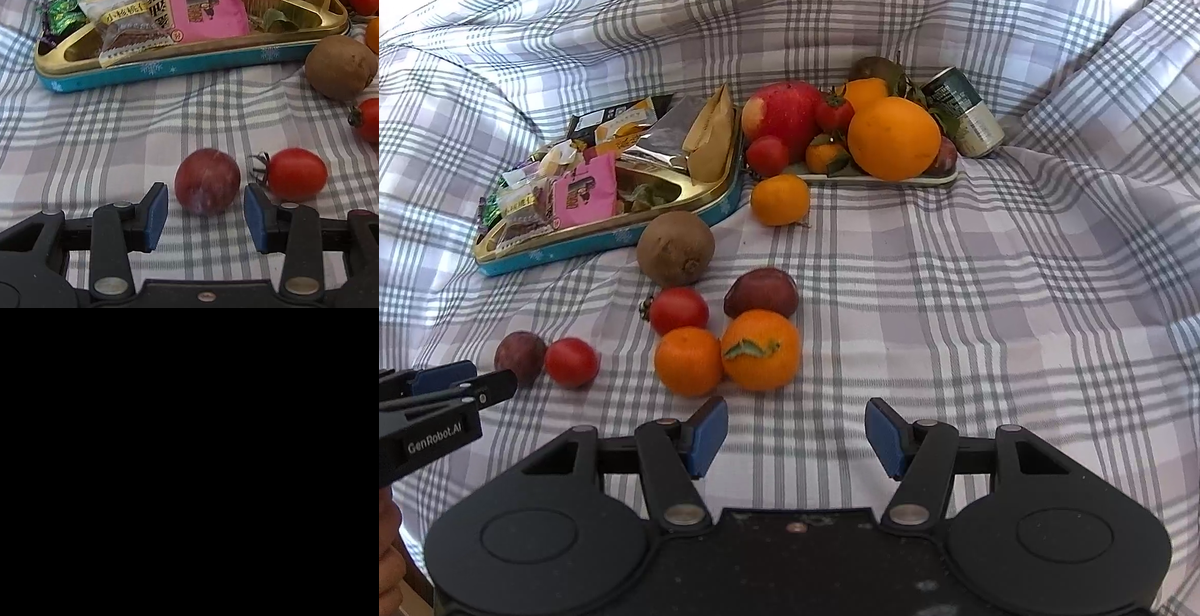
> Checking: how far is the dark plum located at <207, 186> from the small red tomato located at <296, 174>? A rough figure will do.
5 centimeters
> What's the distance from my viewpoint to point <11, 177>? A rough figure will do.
22 centimeters
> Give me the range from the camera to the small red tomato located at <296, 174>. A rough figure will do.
18 centimeters
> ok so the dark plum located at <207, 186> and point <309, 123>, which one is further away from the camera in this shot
Point <309, 123>
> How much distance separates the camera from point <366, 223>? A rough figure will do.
9 centimeters
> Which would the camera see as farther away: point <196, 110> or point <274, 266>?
Point <196, 110>
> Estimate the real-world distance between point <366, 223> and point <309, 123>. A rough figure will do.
15 centimeters
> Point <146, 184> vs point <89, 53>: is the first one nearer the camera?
Yes
